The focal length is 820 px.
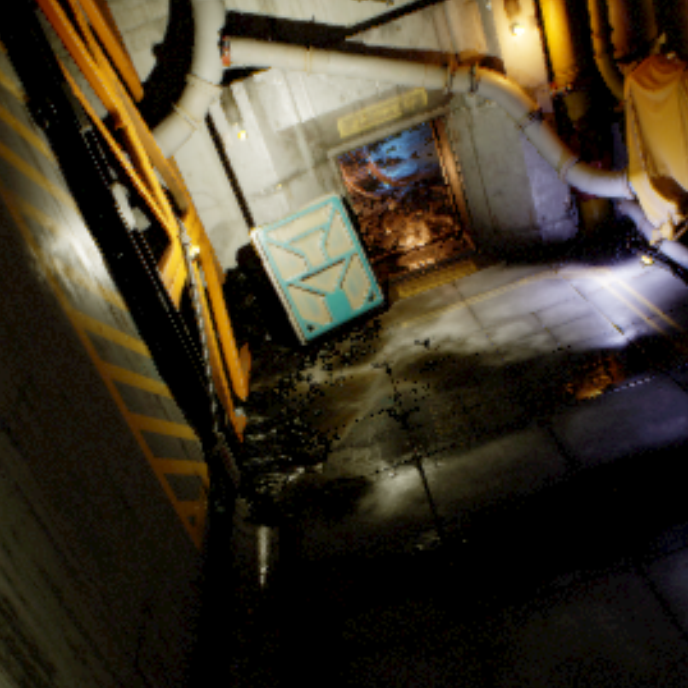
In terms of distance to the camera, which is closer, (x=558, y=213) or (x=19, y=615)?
(x=19, y=615)

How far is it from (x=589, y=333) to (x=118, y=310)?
6.17m

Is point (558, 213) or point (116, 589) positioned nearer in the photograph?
point (116, 589)

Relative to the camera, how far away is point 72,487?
17.6ft

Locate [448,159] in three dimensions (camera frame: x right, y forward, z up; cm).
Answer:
(193, 1572, 316)

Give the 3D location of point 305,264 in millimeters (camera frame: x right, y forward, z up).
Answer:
(-607, 13933, 1161)

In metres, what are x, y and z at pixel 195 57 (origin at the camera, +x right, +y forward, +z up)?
(-2.13, 13.09, 3.99)

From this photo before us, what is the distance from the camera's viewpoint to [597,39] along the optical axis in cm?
1280

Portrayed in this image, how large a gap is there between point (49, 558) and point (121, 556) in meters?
1.02

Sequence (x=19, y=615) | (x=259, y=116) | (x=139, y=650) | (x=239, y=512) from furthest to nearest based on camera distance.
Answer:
(x=259, y=116) → (x=239, y=512) → (x=139, y=650) → (x=19, y=615)

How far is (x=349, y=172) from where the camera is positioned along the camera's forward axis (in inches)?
1006

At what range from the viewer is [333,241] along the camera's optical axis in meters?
14.1

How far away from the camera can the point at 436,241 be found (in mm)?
16743

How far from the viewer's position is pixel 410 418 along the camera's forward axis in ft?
34.5

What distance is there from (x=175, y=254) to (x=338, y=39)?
4.69 meters

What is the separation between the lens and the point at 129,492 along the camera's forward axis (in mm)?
6283

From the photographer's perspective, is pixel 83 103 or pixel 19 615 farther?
pixel 83 103

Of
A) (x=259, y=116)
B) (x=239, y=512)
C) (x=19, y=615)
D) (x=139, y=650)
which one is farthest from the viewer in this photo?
(x=259, y=116)

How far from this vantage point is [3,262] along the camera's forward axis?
228 inches

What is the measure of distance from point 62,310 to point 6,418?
5.70 ft

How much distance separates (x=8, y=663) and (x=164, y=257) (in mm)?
7793

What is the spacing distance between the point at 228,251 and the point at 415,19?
4.64m

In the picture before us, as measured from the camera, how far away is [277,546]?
28.8 feet
